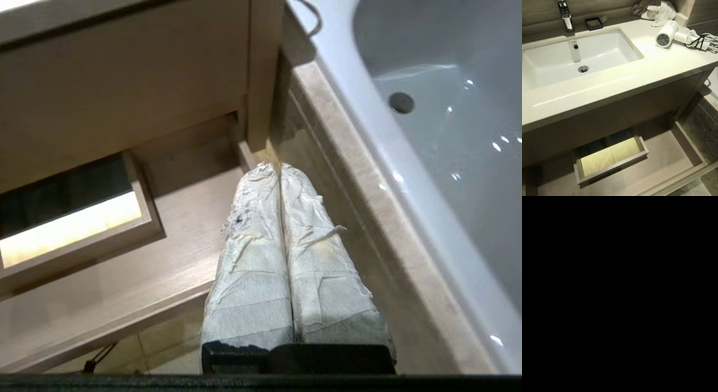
The drawer @ (x=158, y=272) — depth, in cm? Round it. Reply in plain English.

89 cm.

does point (x=87, y=66) sit closer to the lens than point (x=417, y=99) does
(Y/N)

Y

Not the pixel distance, the real one: how far is the drawer @ (x=158, y=272) from point (x=16, y=181), in cm? Round it. Reply in plain English.

Roughly 38 cm.

